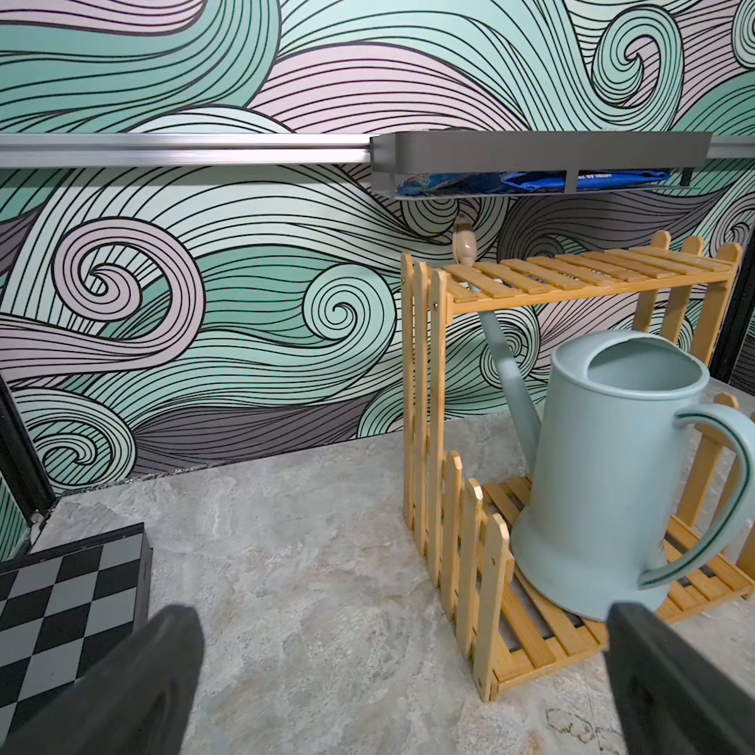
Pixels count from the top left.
Operator: What distance is the black-and-white chessboard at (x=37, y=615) from the robot's fingertips, in centimeters?
Robot: roughly 43.5 cm
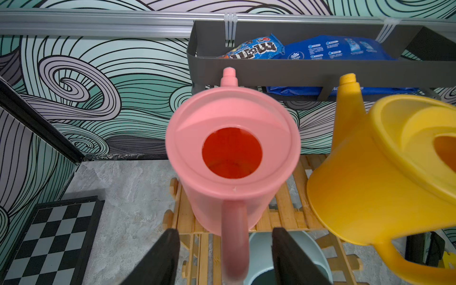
Operator: What distance is the pink watering can from the robot's fingertips, in centimeters?
Robot: roughly 6.5 cm
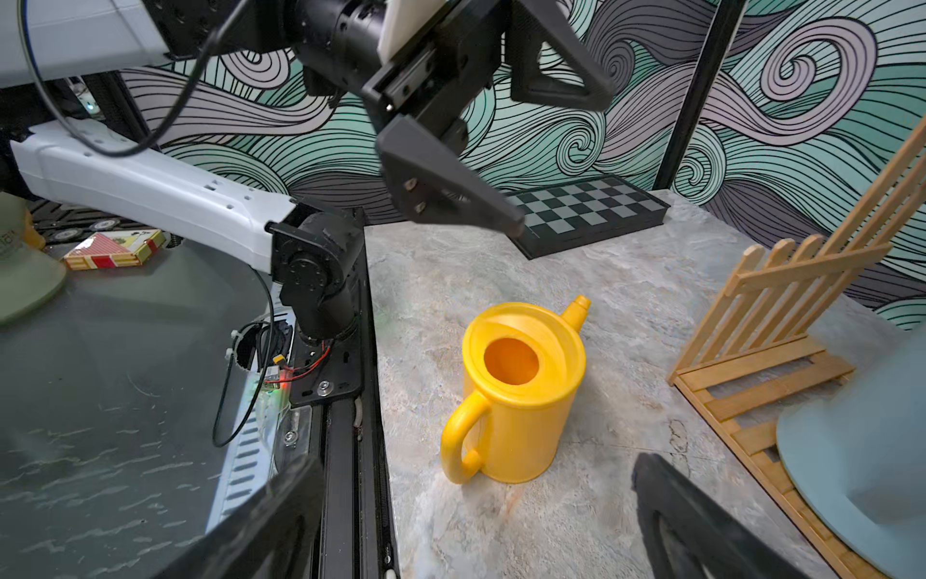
Operator: What distance is the yellow watering can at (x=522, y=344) from the robot's fingertips, in centimeters?
Robot: roughly 16.4 cm
